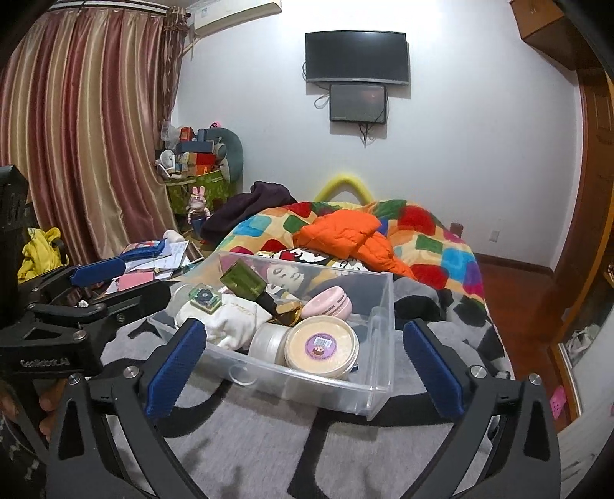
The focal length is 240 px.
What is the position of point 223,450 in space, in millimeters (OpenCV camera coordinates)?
(-75, 188, 160)

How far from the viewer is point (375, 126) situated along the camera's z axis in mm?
1451

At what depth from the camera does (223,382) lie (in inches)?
9.17

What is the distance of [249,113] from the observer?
1667 mm

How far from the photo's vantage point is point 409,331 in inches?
3.99

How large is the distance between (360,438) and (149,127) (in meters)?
2.280

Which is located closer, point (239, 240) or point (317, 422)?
point (317, 422)

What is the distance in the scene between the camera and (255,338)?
216 mm

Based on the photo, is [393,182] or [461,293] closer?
[461,293]

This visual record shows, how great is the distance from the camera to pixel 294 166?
70.70 inches

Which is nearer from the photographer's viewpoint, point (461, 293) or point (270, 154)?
point (461, 293)

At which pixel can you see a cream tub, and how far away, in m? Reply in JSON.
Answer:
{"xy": [322, 345], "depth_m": 0.204}

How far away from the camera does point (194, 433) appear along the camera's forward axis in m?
0.171

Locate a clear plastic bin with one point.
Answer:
(307, 384)

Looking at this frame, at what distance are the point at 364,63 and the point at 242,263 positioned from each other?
5.494ft

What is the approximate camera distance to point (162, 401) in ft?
0.197

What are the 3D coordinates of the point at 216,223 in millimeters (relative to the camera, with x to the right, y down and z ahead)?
(-384, -138, 1009)

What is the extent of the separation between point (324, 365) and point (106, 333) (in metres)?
0.165

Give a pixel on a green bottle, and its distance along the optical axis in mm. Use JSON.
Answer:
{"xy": [243, 282], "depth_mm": 296}

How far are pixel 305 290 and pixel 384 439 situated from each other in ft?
0.720

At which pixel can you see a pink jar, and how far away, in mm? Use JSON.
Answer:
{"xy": [331, 303], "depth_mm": 262}
